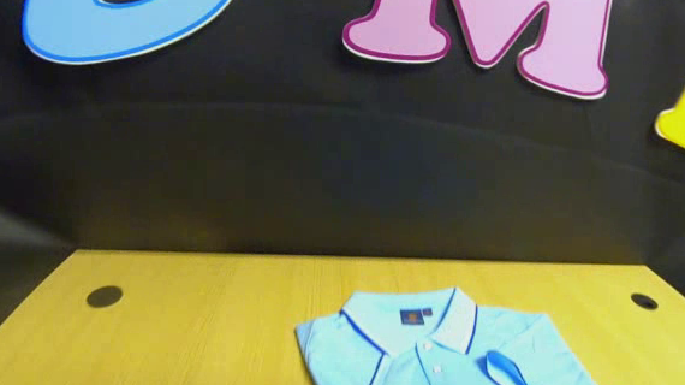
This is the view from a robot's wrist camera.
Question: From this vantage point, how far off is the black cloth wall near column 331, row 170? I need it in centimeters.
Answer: It's about 48.0 cm away.

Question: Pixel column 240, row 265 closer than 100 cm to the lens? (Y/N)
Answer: Y

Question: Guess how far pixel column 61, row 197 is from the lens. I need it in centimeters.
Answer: 46.4 cm or so.

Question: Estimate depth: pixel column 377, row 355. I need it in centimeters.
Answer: 35.5 cm.

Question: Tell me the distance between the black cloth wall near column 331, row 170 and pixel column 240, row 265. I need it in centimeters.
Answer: 20.5 cm or so.

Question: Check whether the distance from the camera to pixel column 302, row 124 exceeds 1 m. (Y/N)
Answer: N

